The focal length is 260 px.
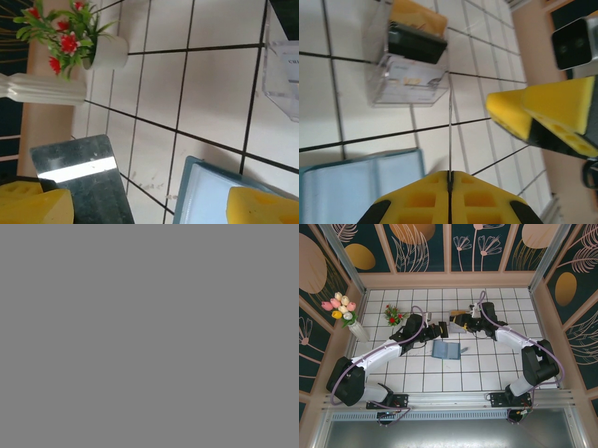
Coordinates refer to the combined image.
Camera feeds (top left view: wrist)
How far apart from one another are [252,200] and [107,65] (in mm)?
379

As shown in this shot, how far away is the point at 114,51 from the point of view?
42.1cm

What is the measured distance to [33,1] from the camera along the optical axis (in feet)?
2.115

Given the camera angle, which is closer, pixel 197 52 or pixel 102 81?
pixel 197 52

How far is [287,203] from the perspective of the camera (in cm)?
7.6

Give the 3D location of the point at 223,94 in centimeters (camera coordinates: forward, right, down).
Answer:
(26.9, 7.5, -1.8)

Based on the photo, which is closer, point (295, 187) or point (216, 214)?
point (295, 187)

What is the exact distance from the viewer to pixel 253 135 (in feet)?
0.783

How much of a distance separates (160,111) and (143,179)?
0.103 metres

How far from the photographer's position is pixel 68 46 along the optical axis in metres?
0.368

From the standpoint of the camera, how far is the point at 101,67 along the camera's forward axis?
43.0 cm

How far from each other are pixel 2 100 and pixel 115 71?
0.346m

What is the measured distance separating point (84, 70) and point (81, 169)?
1.655ft

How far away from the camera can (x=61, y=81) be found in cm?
57.2

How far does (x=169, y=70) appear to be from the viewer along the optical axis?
1.132 feet

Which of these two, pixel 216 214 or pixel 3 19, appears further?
pixel 3 19

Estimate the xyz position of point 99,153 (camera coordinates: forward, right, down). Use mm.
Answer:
(142, -27, 22)

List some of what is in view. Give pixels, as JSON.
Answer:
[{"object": "clear stand", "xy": [272, 43]}]
